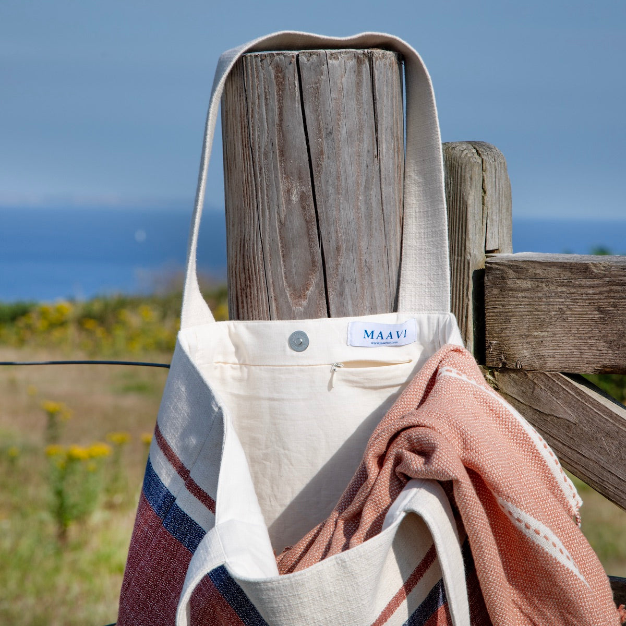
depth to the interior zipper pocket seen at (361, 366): 90 centimeters
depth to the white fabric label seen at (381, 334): 89 centimeters
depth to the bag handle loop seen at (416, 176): 92 centimeters
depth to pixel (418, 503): 76 centimeters
